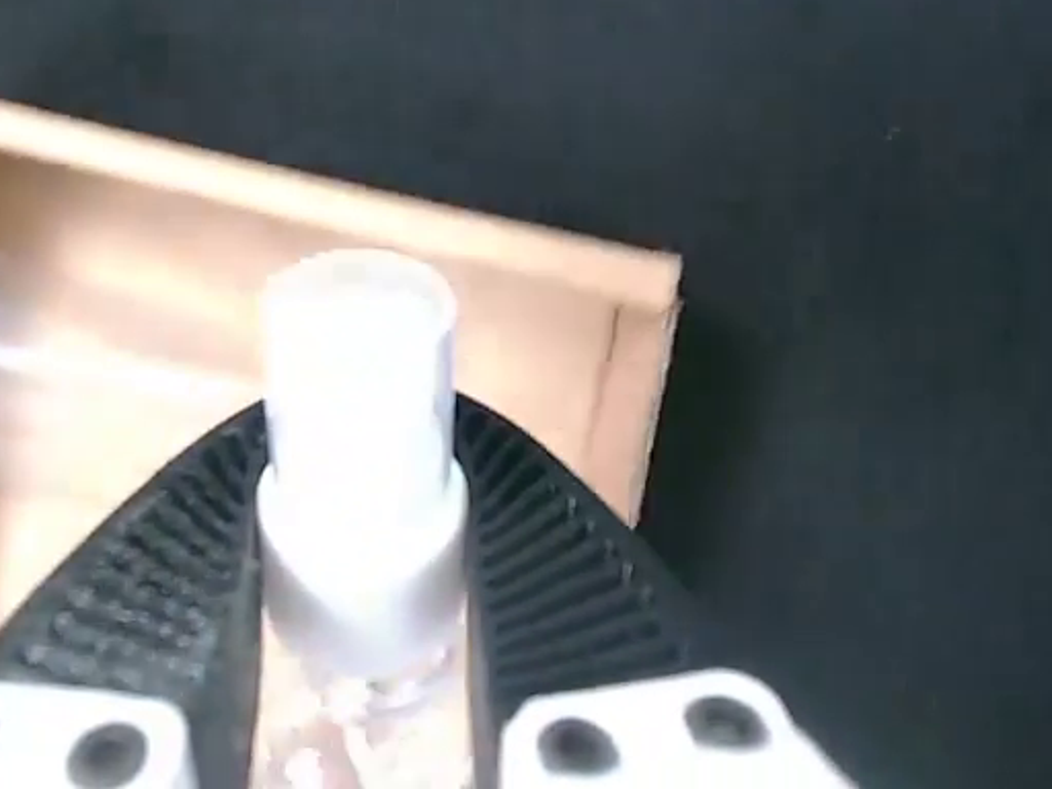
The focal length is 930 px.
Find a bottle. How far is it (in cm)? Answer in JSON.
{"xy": [360, 490], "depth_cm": 10.2}
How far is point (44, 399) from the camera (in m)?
0.165
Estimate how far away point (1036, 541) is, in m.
0.188
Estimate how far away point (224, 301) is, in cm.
21.1
